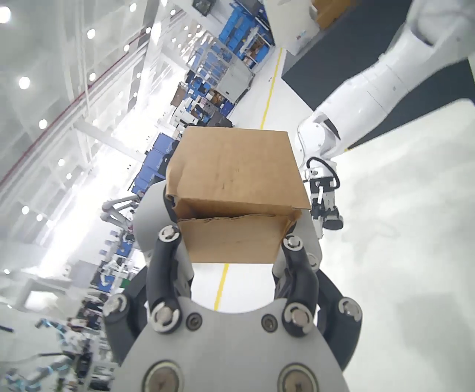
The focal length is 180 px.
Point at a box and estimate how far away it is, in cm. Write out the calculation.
Location: (235, 185)
Endpoints: (166, 194), (307, 195)
Apparent size = sqrt((307 - 166)**2 + (195 - 194)**2) = 141 px
True size ~ 7.9 cm
Distance = focal length * true size / apparent size = 180 * 7.9 / 141 = 10.1 cm
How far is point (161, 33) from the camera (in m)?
6.445
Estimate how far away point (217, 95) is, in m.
6.629
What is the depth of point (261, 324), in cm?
5.8
